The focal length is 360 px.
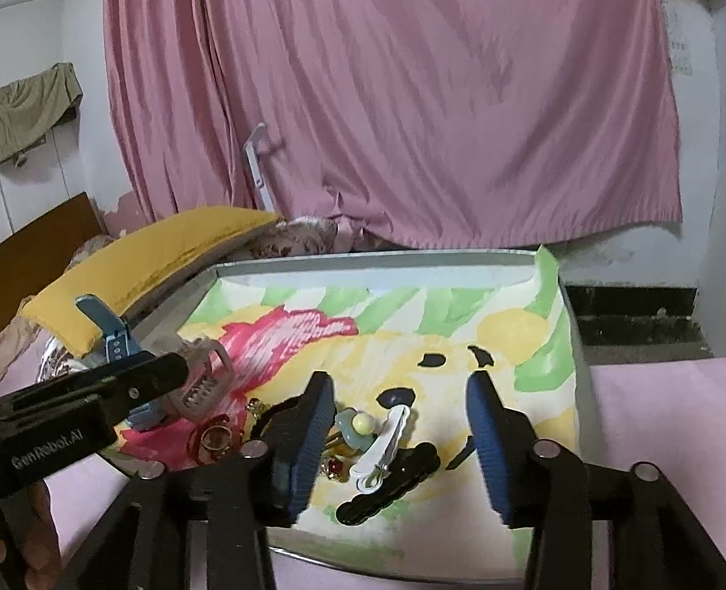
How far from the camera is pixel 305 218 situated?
41.84 inches

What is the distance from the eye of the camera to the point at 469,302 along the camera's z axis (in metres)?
0.277

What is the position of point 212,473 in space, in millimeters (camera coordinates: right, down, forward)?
(-37, 43, 74)

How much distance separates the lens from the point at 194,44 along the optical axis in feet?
3.585

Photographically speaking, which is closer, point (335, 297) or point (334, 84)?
point (335, 297)

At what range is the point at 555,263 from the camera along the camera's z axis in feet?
0.719

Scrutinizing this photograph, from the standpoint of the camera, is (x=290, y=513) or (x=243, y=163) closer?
(x=290, y=513)

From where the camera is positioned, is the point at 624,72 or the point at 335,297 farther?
the point at 624,72

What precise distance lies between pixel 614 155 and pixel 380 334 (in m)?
1.073

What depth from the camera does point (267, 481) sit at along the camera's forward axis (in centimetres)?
7.3

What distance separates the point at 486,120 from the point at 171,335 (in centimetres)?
108.6

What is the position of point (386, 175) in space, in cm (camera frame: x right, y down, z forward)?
(8.1, -42.9, 122.9)

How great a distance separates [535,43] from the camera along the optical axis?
0.773 meters

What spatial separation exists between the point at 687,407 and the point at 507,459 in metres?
0.165

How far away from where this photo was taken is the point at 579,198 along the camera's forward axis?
0.978m

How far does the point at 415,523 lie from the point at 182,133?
173.7cm

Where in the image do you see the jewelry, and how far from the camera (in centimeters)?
[370,439], 17.1 centimeters

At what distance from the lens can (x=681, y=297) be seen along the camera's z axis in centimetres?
100.0

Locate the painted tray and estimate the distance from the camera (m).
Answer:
(579,363), 0.158 m
